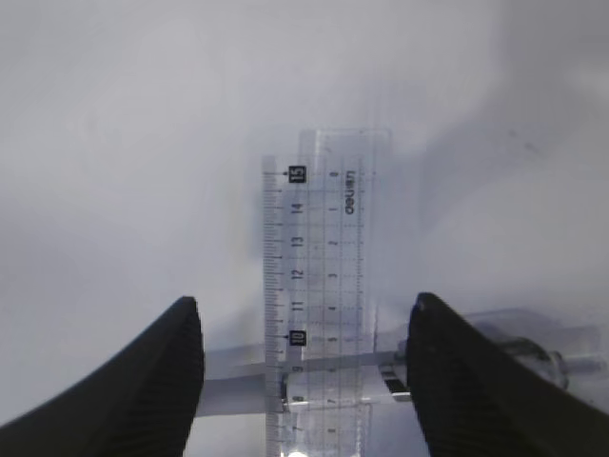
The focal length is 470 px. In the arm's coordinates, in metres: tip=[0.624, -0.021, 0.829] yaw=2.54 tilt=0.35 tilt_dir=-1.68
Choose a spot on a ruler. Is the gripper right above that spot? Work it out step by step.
Ruler: at (318, 194)
Spot straight below the gripper: (312, 284)
Gap right in the picture ~ 0.002 m
Gap up in the picture ~ 0.028 m
Picture right, in the arm's axes = (cos(yaw), sin(yaw)) = (cos(2.54), sin(2.54)) = (-0.824, 0.566)
Picture up, in the arm's axes = (-sin(yaw), cos(yaw)) = (-0.566, -0.824)
Move = gap right * picture right + gap up * picture up = 0.002 * (-0.824, 0.566) + 0.028 * (-0.566, -0.824) = (-0.017, -0.022) m
Goal = tip + move = (0.624, -0.021) + (-0.017, -0.022) = (0.607, -0.043) m
Length of the move = sqrt((-0.017)**2 + (-0.022)**2) = 0.028 m
Lined up (within 0.02 m)? 0.028 >= 0.02, so no
